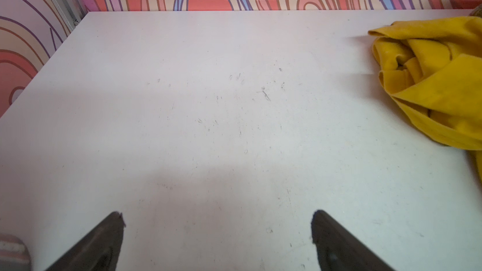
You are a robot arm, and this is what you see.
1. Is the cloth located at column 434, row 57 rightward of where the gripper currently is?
yes
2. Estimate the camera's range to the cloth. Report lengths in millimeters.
The z-distance from the camera to the cloth is 199 mm.
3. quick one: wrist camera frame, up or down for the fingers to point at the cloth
Per the wrist feed, pointing the jaws at the cloth needs a move up.
